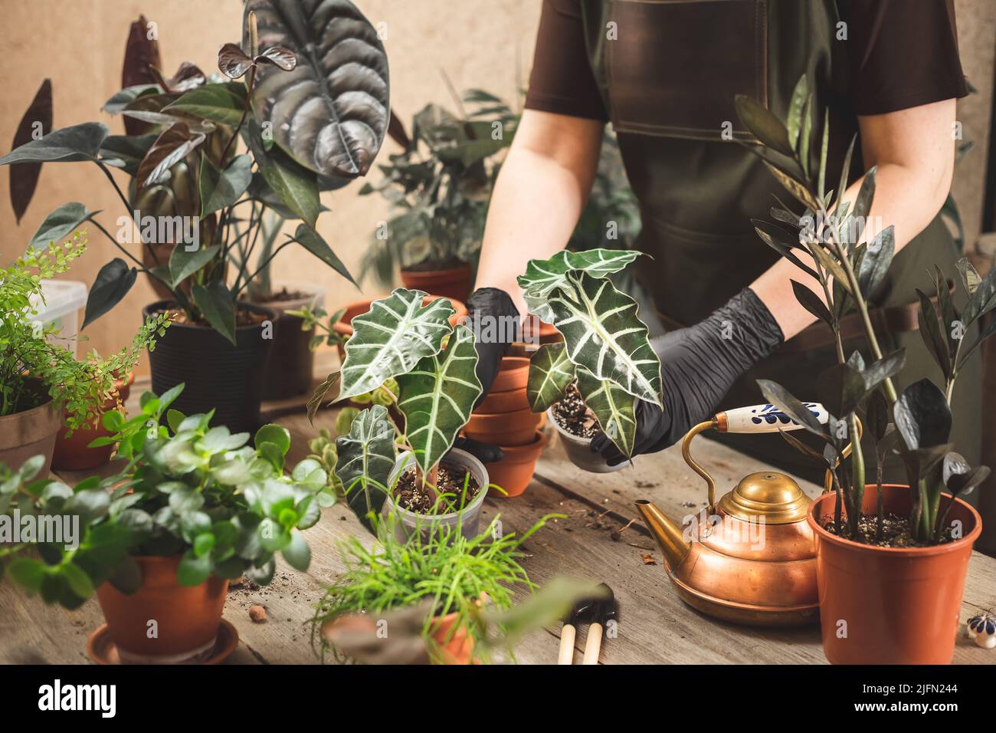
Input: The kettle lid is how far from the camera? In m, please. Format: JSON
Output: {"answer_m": 1.28}
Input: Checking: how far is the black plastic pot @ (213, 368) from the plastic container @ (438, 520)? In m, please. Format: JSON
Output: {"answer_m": 0.51}
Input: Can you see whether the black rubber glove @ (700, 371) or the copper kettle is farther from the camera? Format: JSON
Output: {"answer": "black rubber glove"}
